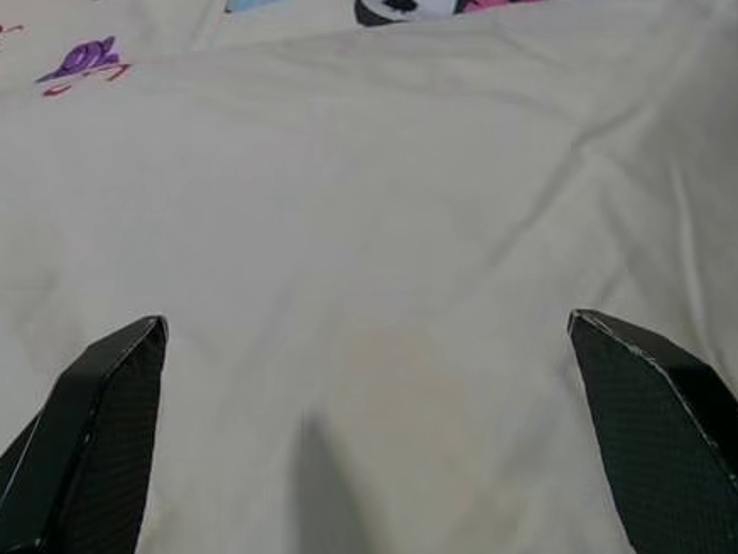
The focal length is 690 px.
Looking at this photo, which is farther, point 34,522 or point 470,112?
point 470,112

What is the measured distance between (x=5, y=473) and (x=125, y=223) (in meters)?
0.132

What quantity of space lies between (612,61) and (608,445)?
0.127 metres

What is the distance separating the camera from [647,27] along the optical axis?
19.7 cm

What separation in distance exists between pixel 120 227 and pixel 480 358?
109 millimetres

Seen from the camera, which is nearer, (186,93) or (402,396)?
(402,396)

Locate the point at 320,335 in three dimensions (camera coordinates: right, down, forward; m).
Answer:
(-0.012, 0.014, 0.165)

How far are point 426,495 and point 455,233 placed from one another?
0.198 feet

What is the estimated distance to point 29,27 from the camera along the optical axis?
559 mm

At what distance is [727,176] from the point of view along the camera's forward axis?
16.9cm

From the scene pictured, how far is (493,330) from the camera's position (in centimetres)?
15.9

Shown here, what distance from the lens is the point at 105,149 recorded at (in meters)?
0.215

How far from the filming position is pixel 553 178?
172 millimetres

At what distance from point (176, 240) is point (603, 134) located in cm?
11.6

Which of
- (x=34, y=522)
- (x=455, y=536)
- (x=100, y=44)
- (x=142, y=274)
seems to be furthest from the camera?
(x=100, y=44)

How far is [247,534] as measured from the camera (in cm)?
14.9

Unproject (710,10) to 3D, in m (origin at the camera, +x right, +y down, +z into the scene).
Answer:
(0.096, -0.076, 0.200)

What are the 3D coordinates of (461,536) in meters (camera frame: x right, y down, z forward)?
(0.018, 0.051, 0.141)

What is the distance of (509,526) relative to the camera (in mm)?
140

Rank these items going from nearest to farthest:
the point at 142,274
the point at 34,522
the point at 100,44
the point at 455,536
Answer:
the point at 34,522 → the point at 455,536 → the point at 142,274 → the point at 100,44

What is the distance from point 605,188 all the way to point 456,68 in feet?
0.200

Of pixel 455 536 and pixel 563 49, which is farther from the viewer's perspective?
pixel 563 49

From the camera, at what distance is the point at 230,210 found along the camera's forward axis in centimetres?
18.7
